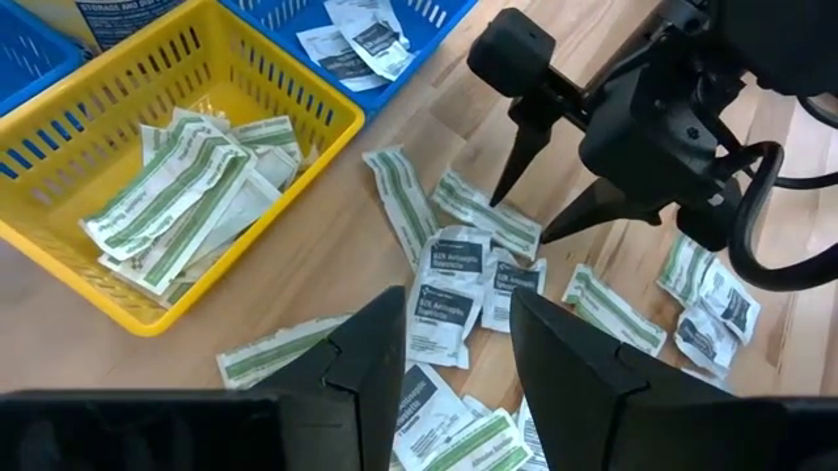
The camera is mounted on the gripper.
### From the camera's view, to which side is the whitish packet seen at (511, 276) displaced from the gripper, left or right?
right

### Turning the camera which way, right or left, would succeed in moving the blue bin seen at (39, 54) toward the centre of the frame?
left

